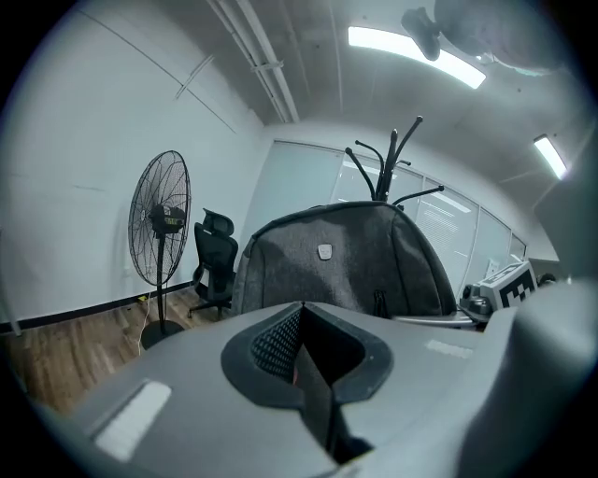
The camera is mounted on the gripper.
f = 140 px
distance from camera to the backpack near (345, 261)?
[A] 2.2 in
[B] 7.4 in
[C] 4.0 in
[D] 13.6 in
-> [B] 7.4 in
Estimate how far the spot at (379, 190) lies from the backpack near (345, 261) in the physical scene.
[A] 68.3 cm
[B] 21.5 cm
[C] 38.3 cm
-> [C] 38.3 cm
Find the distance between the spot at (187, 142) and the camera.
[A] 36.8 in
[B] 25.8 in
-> [A] 36.8 in
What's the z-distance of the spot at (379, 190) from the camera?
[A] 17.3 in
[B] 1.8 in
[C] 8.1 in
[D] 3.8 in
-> [A] 17.3 in
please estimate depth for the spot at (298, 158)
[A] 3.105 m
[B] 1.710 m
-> [B] 1.710 m
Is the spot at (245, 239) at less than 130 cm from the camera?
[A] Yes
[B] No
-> [B] No
